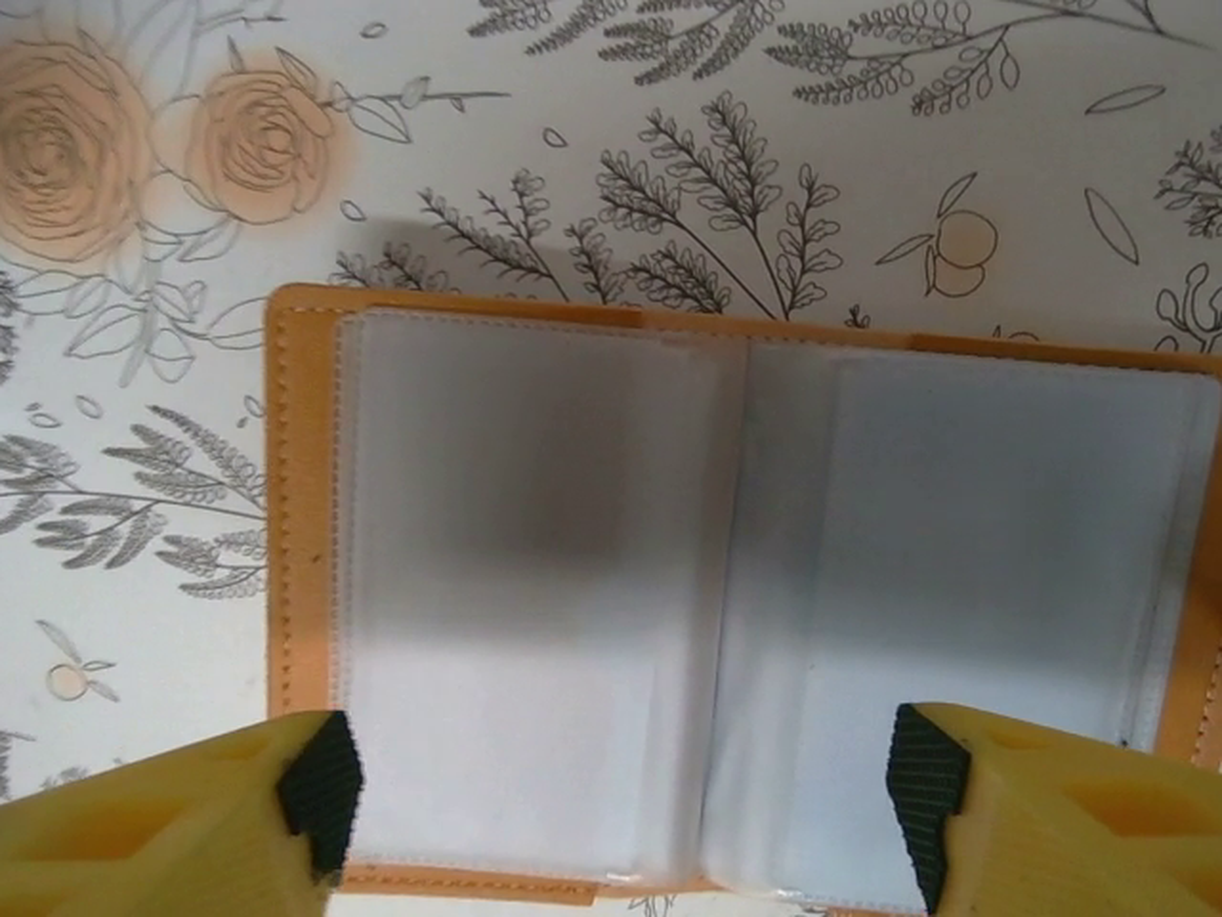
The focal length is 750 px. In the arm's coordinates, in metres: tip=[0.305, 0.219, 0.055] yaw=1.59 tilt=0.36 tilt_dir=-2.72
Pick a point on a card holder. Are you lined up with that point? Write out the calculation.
Card holder: pixel (535, 574)
Going straight down, the gripper lands at: (650, 652)
Gap right in the picture ~ -0.018 m
Gap up in the picture ~ 0.014 m
Picture right, in the arm's axes = (cos(yaw), sin(yaw)) = (cos(1.59), sin(1.59)) = (-0.019, 1.000)
Picture up, in the arm's axes = (-sin(yaw), cos(yaw)) = (-1.000, -0.019)
Move = gap right * picture right + gap up * picture up = -0.018 * (-0.019, 1.000) + 0.014 * (-1.000, -0.019) = (-0.014, -0.018) m
Target = tip + move = (0.305, 0.219) + (-0.014, -0.018) = (0.291, 0.201) m
Length of the move = sqrt((-0.014)**2 + (-0.018)**2) = 0.023 m
Lined up (within 0.02 m)? 0.023 >= 0.02, so no
